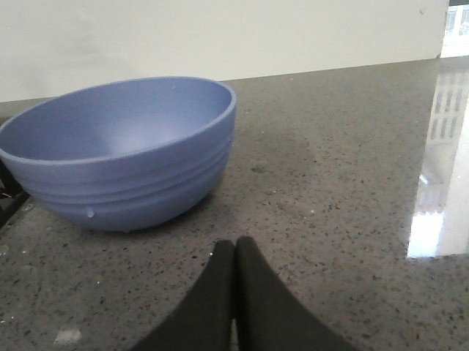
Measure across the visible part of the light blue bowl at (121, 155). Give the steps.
True size ≈ 12.0 cm
Edge pixels: (12, 173), (232, 139)
Size in pixels = √((232 − 12)² + (173 − 139)²) = 223 px
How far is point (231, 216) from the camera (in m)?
0.24
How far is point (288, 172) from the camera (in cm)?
28.5
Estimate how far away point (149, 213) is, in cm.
20.4
